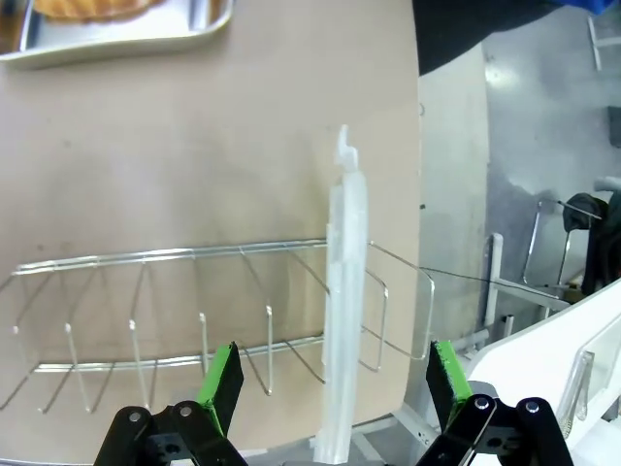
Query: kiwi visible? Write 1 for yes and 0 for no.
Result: 0
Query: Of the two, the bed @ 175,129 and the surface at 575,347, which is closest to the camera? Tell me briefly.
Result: There isn't a bed in this view.
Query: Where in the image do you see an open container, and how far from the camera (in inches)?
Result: 117,40, 6.9 inches
